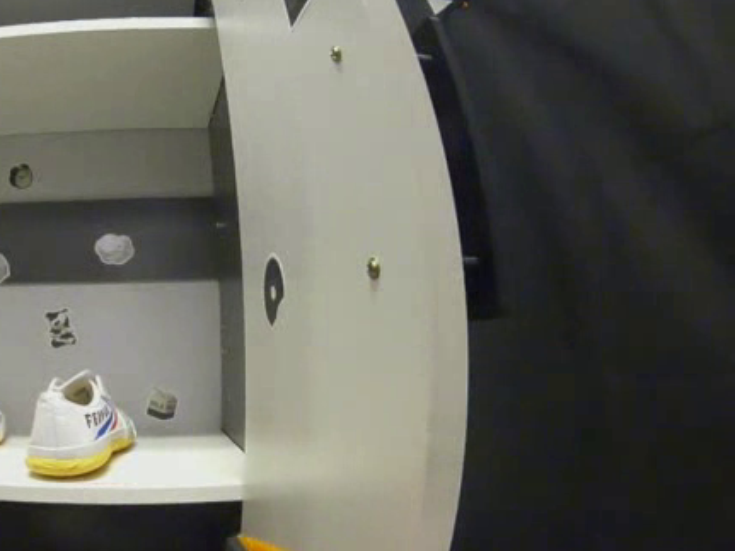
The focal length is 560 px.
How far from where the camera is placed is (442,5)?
47.36 inches

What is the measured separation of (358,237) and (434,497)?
4.37 inches

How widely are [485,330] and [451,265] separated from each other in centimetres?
80.2

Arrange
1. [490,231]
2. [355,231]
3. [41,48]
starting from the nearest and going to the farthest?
[355,231] < [41,48] < [490,231]

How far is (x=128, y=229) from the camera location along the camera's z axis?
25.30 inches

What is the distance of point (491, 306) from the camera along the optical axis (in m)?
0.970

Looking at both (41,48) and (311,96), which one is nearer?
(311,96)

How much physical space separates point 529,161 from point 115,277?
77.4 centimetres

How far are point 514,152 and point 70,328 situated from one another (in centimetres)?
85.9

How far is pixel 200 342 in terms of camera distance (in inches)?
26.00

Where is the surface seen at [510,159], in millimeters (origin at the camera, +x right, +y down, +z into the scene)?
(300, -240, 1029)

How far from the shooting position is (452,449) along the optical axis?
166 mm

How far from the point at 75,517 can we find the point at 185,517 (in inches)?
5.41

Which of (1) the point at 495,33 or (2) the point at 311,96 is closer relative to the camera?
(2) the point at 311,96

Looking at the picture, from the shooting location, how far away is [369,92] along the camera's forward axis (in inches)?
7.79

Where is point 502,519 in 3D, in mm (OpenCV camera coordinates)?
(292, 456, 878)

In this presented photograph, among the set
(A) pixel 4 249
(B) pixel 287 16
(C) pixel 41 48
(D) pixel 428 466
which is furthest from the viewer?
(A) pixel 4 249

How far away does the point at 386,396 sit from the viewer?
0.192m

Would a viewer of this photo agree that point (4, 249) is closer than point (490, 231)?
Yes

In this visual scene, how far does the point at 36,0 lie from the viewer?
0.522 metres

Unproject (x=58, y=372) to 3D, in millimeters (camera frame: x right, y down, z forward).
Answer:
(-371, 140, 580)

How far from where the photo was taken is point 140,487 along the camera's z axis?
14.42 inches

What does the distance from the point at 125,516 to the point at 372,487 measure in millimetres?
525
